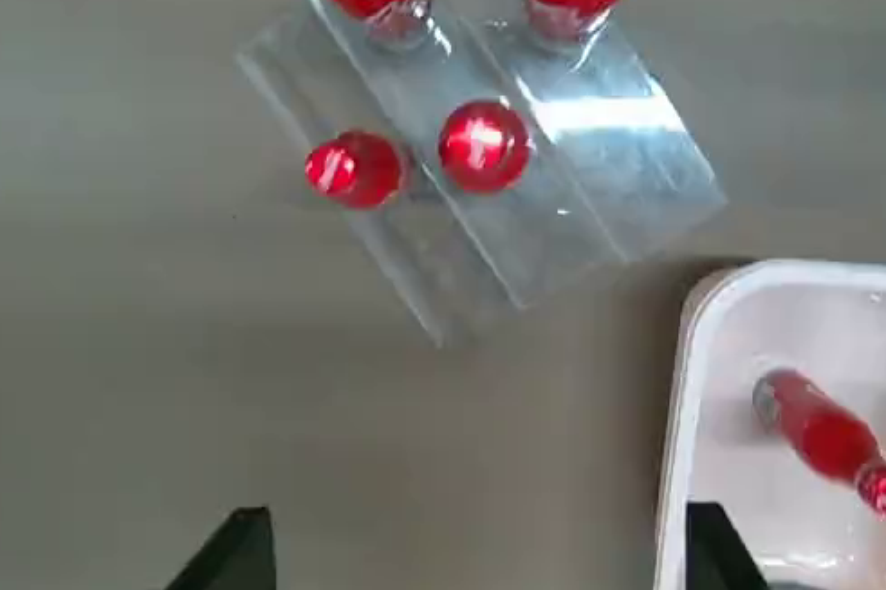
Checking: how far is the bottle from my camera right now? -> 0.488 metres
How far should I advance the hand so its fingertips are level with the basket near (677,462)? -> 0.303 metres
In which lateral direction, left or right, does the bottle sit relative to the gripper? -> right
How far to the left or right of where the gripper is pointing is the basket? -> right: 0.111 metres
